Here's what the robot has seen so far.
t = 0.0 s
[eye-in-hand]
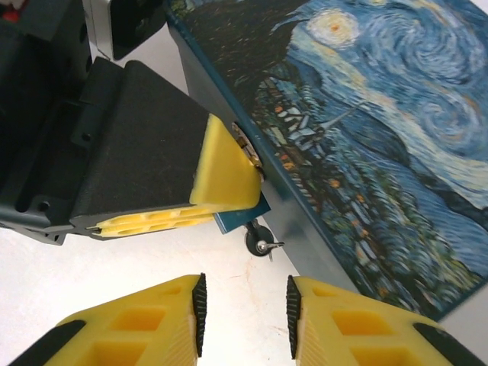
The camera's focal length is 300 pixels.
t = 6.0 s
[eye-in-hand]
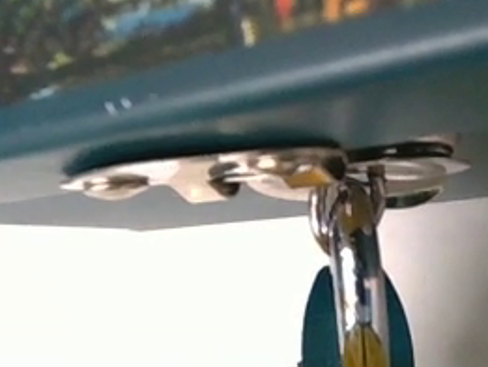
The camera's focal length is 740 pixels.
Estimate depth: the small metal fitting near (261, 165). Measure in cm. 6.0cm
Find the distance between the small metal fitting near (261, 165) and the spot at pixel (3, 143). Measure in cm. 2.1cm
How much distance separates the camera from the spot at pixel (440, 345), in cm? 10.7cm
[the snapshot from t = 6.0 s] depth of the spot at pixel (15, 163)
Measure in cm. 6.4cm
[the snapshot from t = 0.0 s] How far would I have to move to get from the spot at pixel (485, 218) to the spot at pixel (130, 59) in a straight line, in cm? 26.3cm
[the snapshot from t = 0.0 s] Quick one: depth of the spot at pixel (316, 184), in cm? 11.0cm
